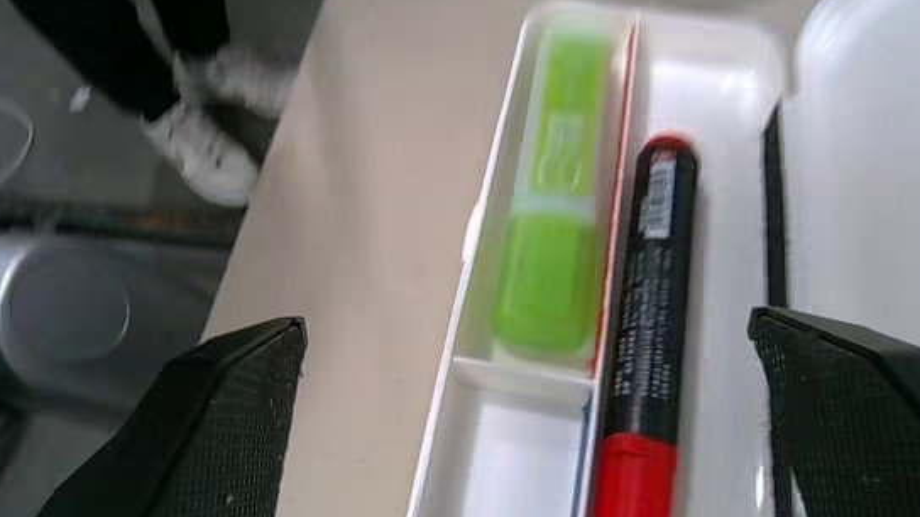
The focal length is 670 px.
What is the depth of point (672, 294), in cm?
17.2
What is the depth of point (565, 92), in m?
0.20
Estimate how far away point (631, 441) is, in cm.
15.6
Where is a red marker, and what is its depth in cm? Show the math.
Position in the image: (635, 475)
Edge pixels: (610, 361), (682, 369)
Span in the image = √((682 − 610)² + (369 − 361)²) = 72 px
Physical span ≈ 1.8 cm
Distance from the camera = focal length × physical span / span in the image = 670 × 1.8 / 72 = 16.8 cm
